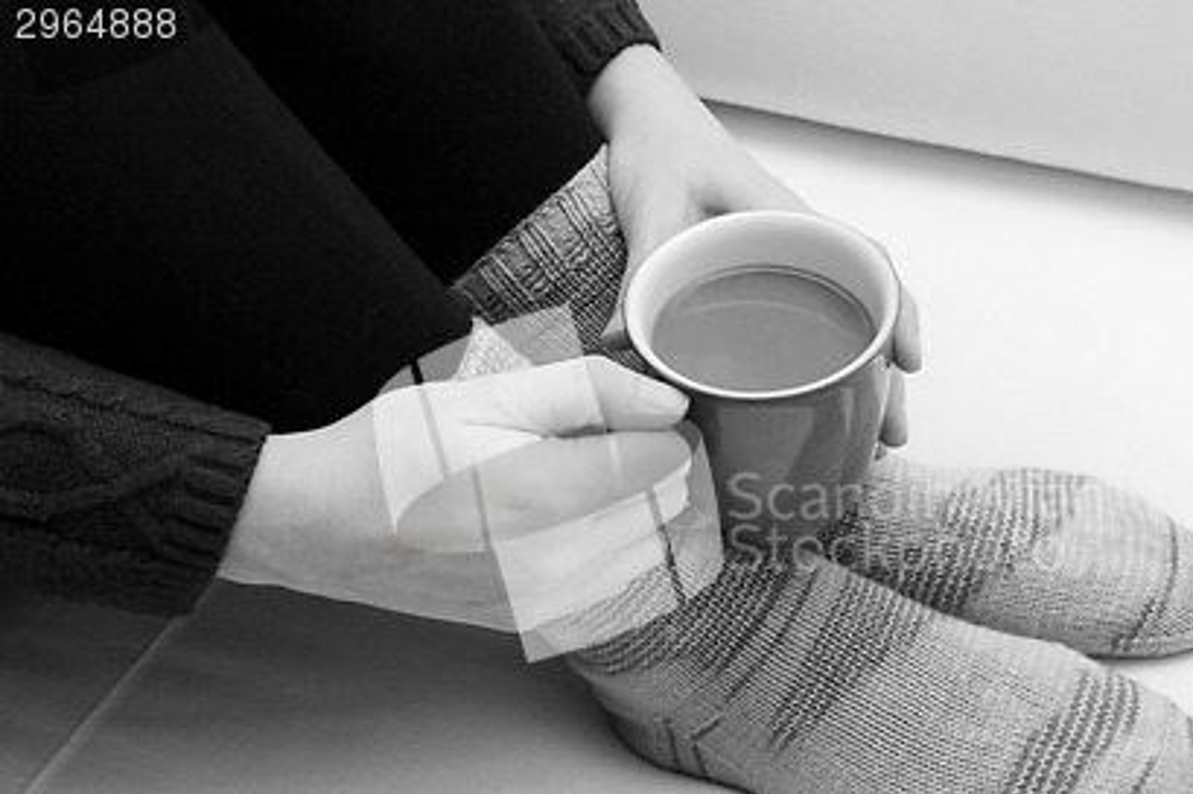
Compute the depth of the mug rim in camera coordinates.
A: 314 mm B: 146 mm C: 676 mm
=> C
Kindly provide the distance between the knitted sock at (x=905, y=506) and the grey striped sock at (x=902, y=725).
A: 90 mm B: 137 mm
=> A
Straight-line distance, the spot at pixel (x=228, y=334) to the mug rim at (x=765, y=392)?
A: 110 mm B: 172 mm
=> B
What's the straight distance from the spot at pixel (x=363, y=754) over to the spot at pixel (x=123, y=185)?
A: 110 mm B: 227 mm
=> B
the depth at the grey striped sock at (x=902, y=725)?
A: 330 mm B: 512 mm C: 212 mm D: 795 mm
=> D
